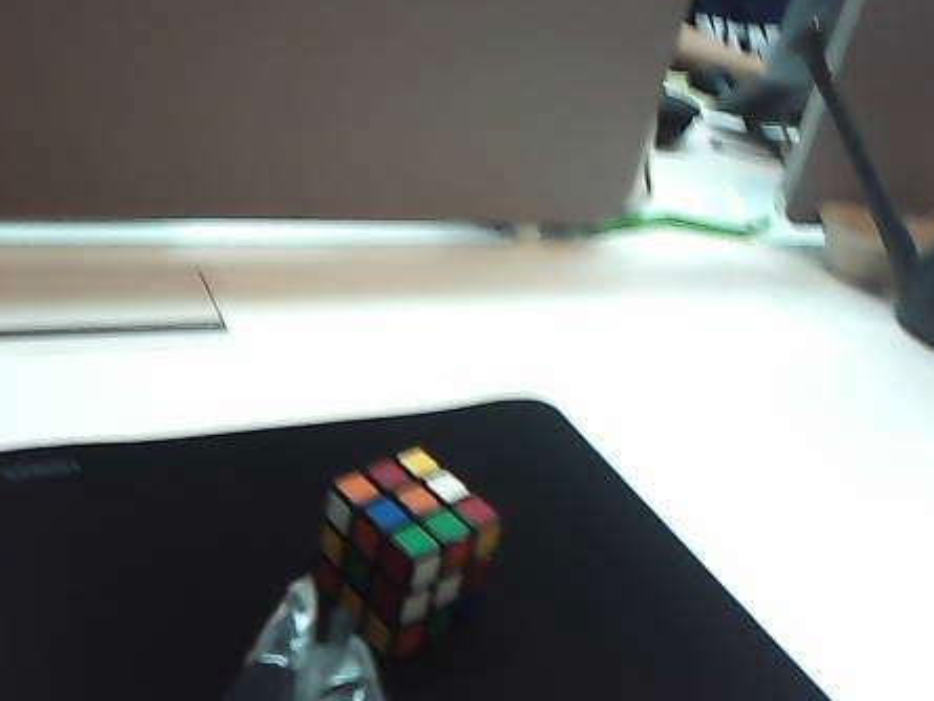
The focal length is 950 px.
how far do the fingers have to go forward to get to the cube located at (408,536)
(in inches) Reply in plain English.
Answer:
Still 9.2 inches.
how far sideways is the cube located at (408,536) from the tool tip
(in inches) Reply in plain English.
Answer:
About 0.3 inches to the right.
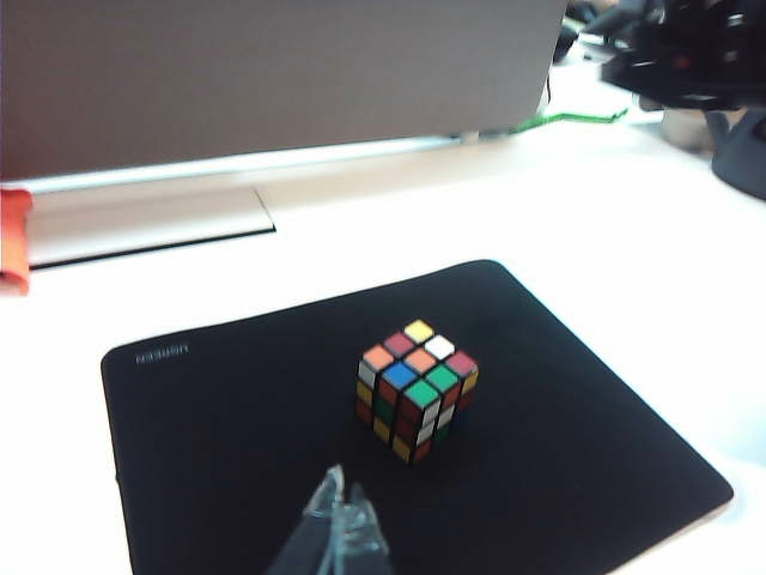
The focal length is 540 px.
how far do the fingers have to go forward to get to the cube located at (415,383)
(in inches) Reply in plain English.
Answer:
Still 7.9 inches.
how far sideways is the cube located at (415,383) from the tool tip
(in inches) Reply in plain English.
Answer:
About 0.8 inches to the right.
